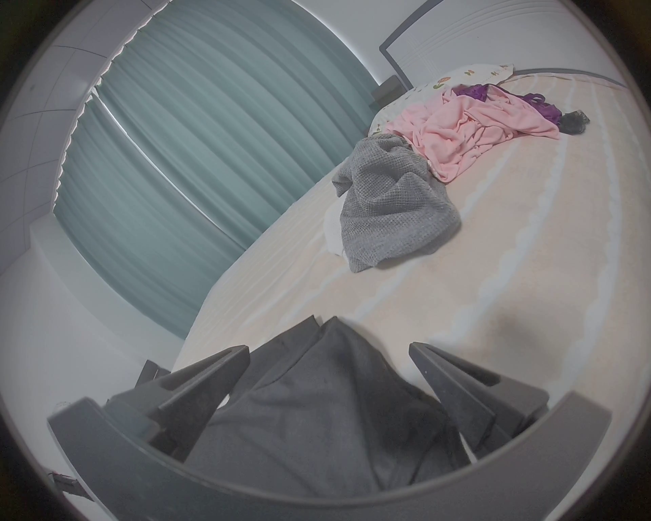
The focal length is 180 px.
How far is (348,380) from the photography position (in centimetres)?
11.4

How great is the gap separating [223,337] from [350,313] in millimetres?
355

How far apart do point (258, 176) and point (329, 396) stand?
4.437 feet

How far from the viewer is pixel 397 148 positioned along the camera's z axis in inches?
6.75

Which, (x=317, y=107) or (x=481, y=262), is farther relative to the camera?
(x=317, y=107)

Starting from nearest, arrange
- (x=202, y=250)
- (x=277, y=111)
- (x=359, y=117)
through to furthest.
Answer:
(x=277, y=111) < (x=359, y=117) < (x=202, y=250)

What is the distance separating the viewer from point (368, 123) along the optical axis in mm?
1152

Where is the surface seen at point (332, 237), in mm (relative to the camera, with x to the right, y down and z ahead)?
(11, -34, 254)

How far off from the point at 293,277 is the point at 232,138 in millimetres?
1261

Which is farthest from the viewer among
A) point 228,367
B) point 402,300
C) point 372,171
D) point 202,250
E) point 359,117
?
point 202,250

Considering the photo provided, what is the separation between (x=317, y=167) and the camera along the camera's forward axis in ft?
3.957

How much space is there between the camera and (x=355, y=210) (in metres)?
0.210

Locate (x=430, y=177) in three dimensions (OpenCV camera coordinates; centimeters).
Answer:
(13.2, -10.4, 18.7)

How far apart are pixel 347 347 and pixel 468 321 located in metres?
0.091

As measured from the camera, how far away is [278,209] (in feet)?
4.247

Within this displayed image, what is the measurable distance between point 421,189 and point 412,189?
10mm

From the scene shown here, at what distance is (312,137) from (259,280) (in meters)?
1.141

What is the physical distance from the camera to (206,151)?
0.983 m

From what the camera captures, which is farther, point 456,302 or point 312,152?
point 312,152

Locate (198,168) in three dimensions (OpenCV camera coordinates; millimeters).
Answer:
(-931, -678, 1021)

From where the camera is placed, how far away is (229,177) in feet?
3.647

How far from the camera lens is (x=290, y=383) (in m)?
0.142

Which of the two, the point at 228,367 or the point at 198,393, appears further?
the point at 228,367
